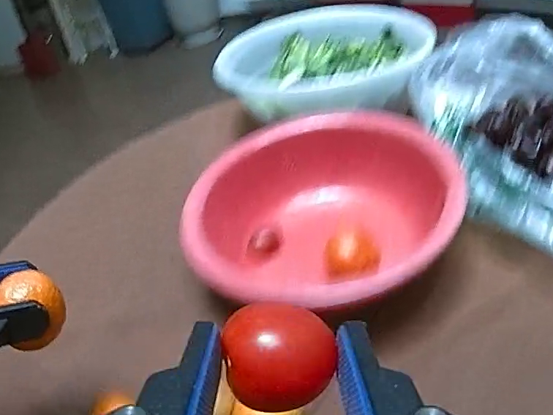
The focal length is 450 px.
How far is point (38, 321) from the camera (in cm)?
17.9
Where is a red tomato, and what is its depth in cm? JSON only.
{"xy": [276, 348], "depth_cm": 11.2}
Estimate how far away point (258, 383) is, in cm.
11.2
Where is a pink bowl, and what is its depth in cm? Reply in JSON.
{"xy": [309, 177], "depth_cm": 37.9}
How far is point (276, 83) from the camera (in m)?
0.46
